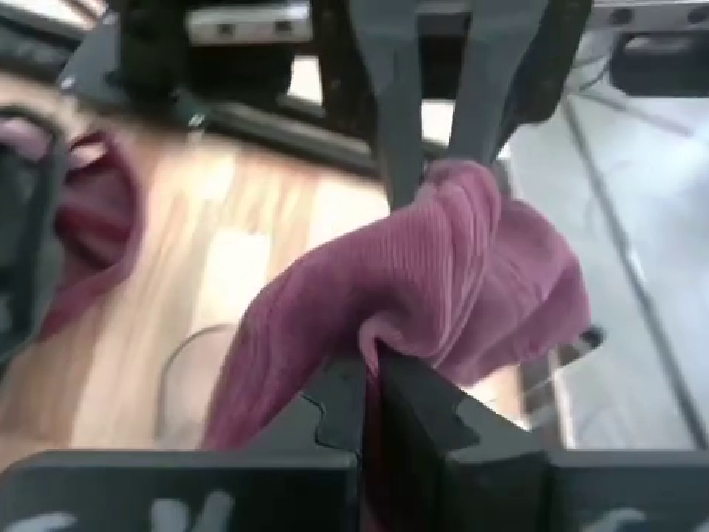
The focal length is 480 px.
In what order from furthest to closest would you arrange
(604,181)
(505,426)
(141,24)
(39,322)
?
1. (604,181)
2. (141,24)
3. (39,322)
4. (505,426)

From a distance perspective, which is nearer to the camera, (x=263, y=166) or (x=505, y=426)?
(x=505, y=426)

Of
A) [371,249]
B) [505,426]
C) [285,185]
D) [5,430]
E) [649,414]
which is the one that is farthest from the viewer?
[649,414]

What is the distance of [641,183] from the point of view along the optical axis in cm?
264.6

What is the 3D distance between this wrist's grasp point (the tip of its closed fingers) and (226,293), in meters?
0.262

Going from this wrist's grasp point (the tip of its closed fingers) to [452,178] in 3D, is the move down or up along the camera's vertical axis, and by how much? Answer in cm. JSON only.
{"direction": "up", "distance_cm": 4.0}

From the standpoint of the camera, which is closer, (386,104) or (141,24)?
(386,104)

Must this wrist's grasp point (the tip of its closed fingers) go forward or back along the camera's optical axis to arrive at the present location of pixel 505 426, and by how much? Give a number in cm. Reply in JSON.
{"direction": "back", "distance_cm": 4.4}

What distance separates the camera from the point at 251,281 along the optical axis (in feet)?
1.201

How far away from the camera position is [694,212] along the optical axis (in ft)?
8.758

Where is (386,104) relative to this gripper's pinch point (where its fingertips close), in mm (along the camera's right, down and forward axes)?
(5, -57, 4)

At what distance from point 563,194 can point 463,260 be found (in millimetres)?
2428

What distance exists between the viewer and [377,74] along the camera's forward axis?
11.6 cm

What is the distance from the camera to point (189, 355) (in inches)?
12.40

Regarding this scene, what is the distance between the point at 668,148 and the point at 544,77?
11.487 feet

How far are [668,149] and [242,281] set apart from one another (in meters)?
3.397

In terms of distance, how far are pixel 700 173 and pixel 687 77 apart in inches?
136.30

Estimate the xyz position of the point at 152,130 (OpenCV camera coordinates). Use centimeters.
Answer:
(-18.0, -12.1, 41.4)

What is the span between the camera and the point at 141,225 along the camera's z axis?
12.17 inches

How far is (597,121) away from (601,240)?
42.21 inches

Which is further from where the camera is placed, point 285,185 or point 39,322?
point 285,185

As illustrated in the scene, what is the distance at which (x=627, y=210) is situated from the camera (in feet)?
7.993

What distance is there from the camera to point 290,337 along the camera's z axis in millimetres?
102

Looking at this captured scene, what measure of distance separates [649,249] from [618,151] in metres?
0.753

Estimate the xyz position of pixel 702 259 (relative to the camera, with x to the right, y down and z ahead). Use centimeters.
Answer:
(167.0, -3.2, 241.0)

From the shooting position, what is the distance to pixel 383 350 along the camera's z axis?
95mm

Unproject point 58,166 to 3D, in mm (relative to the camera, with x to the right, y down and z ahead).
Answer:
(-145, -49, 223)
